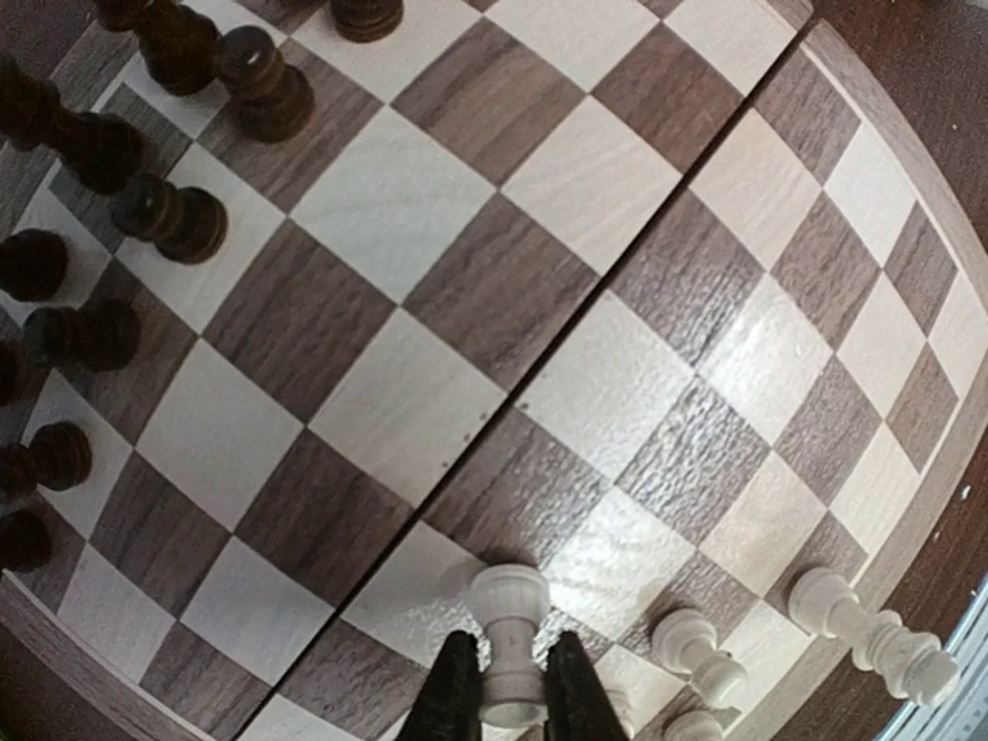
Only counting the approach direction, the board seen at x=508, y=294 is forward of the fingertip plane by 37 millimeters.
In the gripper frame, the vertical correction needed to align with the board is 61 millimeters up.
